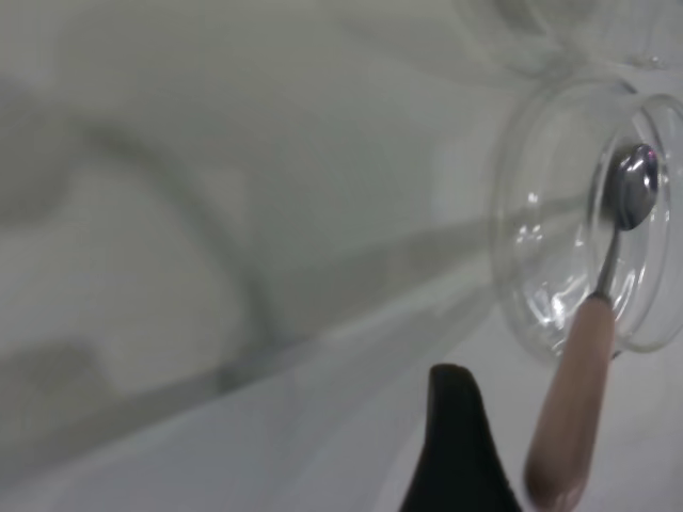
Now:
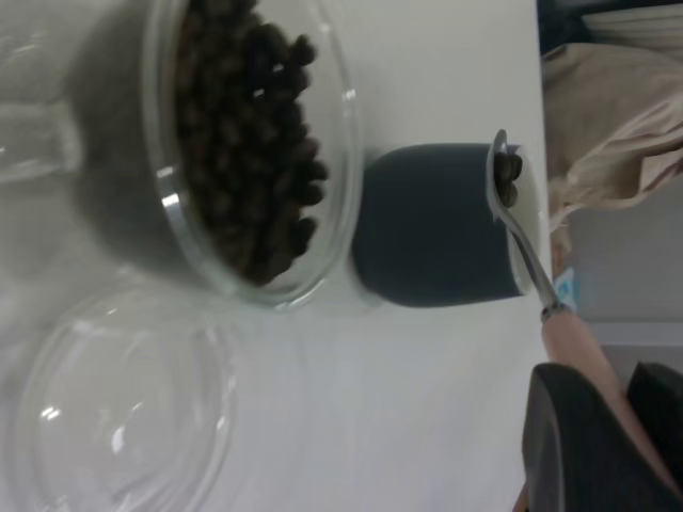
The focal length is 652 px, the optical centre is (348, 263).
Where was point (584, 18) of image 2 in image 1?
out of view
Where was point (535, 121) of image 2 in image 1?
out of view
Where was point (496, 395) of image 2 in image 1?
out of view
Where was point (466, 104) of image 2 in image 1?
out of view
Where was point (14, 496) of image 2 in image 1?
[490, 245]
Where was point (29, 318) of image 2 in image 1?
[508, 69]
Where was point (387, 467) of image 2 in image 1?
out of view
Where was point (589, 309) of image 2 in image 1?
out of view
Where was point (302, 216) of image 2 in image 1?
out of view
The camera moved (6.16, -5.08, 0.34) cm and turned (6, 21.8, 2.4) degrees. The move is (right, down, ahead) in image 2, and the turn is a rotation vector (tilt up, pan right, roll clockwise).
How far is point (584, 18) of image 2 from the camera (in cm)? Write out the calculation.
Same point in image 1: out of view, so can't triangulate
Depth ~ 113.1 cm
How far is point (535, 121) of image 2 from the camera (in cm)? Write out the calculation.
Same point in image 1: out of view, so can't triangulate
Depth ~ 78.4 cm
